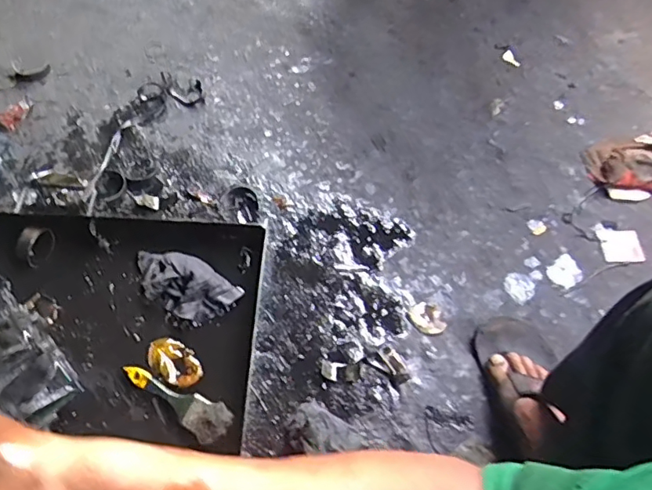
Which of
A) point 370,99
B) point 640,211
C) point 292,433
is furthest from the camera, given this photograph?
point 370,99

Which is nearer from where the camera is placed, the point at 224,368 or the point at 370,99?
the point at 224,368

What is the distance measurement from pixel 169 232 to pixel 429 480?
671 millimetres

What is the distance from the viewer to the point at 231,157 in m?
0.991

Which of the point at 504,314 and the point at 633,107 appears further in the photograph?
the point at 633,107

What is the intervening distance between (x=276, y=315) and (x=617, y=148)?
28.55 inches

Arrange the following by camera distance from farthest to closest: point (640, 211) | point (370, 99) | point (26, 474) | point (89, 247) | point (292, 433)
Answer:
point (370, 99) → point (640, 211) → point (89, 247) → point (292, 433) → point (26, 474)

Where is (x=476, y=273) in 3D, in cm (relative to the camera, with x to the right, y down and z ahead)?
(24.7, 4.7, 91.2)

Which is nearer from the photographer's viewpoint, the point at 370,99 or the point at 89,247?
the point at 89,247

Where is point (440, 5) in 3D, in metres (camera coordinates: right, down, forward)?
(0.264, -0.562, 1.269)

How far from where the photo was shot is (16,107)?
0.990 metres

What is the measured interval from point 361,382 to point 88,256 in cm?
49.2

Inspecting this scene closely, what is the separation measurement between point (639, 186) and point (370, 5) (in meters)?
0.691

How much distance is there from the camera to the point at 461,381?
819 millimetres

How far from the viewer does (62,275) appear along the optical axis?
836 millimetres

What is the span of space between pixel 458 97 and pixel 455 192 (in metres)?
0.248

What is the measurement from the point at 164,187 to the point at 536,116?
740 millimetres

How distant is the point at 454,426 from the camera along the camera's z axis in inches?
31.01

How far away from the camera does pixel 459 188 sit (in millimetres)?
1000

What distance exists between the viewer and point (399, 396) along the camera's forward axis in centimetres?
80.1

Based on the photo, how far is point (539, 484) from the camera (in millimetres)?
273

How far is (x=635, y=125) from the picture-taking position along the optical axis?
1.105m

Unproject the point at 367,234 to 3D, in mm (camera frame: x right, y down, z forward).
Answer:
(70, -17, 928)
